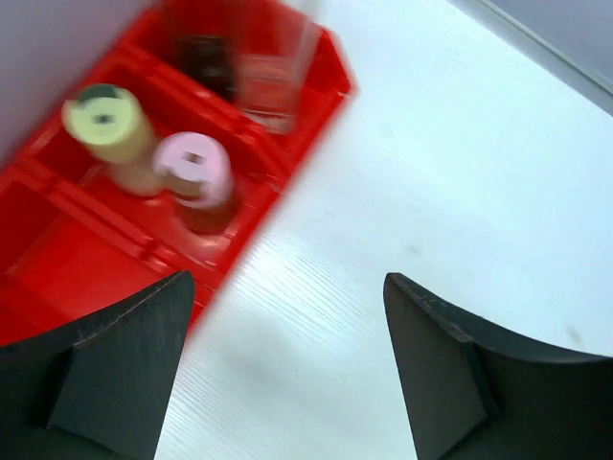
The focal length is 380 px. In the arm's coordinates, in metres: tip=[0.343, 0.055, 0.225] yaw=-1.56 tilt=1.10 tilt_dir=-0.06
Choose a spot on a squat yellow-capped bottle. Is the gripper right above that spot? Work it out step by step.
Squat yellow-capped bottle: at (107, 120)
Going straight down, the gripper lands at: (264, 300)
Offset right in the picture ~ -0.117 m
Offset up in the picture ~ 0.115 m
Picture right, in the arm's axes = (cos(yaw), sin(yaw)) = (cos(-1.56), sin(-1.56)) = (0.011, -1.000)
Picture up, in the arm's axes = (-sin(yaw), cos(yaw)) = (1.000, 0.011)
Move = offset right * picture right + offset up * picture up = -0.117 * (0.011, -1.000) + 0.115 * (1.000, 0.011) = (0.114, 0.118) m
New position = tip + move = (0.343, 0.055) + (0.114, 0.118) = (0.457, 0.173) m
Distance to move = sqrt(0.114**2 + 0.118**2) = 0.164 m
Lined up (within 0.02 m)? 0.164 >= 0.02, so no
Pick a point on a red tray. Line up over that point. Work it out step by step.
Red tray: at (57, 251)
Going straight down, the gripper lands at: (264, 300)
Offset right in the picture ~ -0.189 m
Offset up in the picture ~ 0.040 m
Picture right, in the arm's axes = (cos(yaw), sin(yaw)) = (cos(-1.56), sin(-1.56)) = (0.011, -1.000)
Picture up, in the arm's axes = (-sin(yaw), cos(yaw)) = (1.000, 0.011)
Move = offset right * picture right + offset up * picture up = -0.189 * (0.011, -1.000) + 0.040 * (1.000, 0.011) = (0.038, 0.189) m
New position = tip + move = (0.343, 0.055) + (0.038, 0.189) = (0.381, 0.244) m
Distance to move = sqrt(0.038**2 + 0.189**2) = 0.193 m
Lined up already (within 0.02 m)? 0.193 >= 0.02, so no
